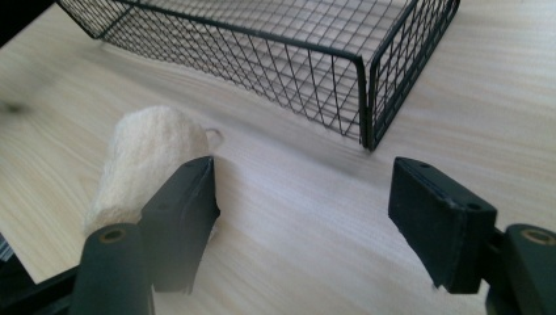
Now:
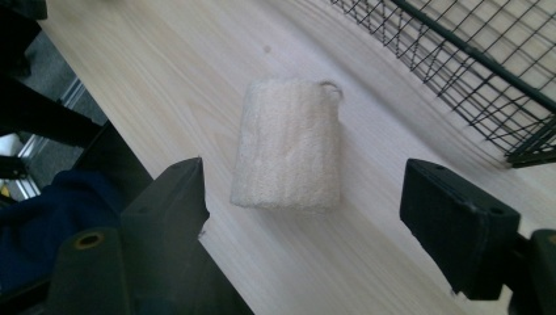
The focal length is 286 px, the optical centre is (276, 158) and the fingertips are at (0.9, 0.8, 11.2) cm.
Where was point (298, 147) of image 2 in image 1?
[152, 157]
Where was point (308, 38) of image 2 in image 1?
[191, 101]
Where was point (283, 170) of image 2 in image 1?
[131, 176]
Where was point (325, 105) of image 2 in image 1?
[185, 124]
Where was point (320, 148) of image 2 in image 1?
[176, 158]
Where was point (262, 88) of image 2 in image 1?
[124, 120]
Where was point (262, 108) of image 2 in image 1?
[121, 133]
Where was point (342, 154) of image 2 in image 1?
[221, 182]
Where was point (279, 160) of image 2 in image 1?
[129, 168]
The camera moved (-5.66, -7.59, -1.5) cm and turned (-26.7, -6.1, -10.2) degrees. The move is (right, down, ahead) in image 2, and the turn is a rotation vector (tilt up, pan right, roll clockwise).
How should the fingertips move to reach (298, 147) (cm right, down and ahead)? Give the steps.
In image 1: (152, 157)
Lens distortion: small
With the camera's turn undone = (152, 157) rotated by (26.7, 6.1, 10.2) degrees = (188, -6)
Parallax in y = -6 - 147 = -153 px
Pixels from centre = -6 - 158 = -164 px
Depth = (focal length * move down - pixels from centre * move ahead) / parallax = (286 * (-7.59) - (-164) * (-1.5)) / (-153) = (-2170.74 - 246) / (-153) = -2416.74 / (-153) = 15.8 cm
Right of the camera = (x - centre x) * depth / focal length = (298 - 276) * 15.8 / 286 = 1.2 cm
Down from the camera = (y - centre y) * depth / focal length = (147 - 158) * 15.8 / 286 = -0.6 cm
Offset = (right, down, depth) - fingertips = (1.2, -0.6, 15.8) - (0.9, 0.8, 11.2) = (0.3, -1.4, 4.6) cm
Between the fingers? no
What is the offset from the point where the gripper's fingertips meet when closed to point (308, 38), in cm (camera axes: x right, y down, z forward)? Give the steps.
In image 1: (191, 101)
Lens distortion: small
With the camera's turn undone = (191, 101) rotated by (26.7, 6.1, 10.2) degrees = (234, -77)
Parallax in y = -77 - 38 = -115 px
Pixels from centre = -77 - 158 = -235 px
Depth = (focal length * move down - pixels from centre * move ahead) / parallax = (286 * (-7.59) - (-235) * (-1.5)) / (-115) = (-2170.74 - 352.5) / (-115) = -2523.24 / (-115) = 21.9 cm
Right of the camera = (x - centre x) * depth / focal length = (308 - 276) * 21.9 / 286 = 2.5 cm
Down from the camera = (y - centre y) * depth / focal length = (38 - 158) * 21.9 / 286 = -9.2 cm
Offset = (right, down, depth) - fingertips = (2.5, -9.2, 21.9) - (0.9, 0.8, 11.2) = (1.6, -10.0, 10.7) cm
Between the fingers? no
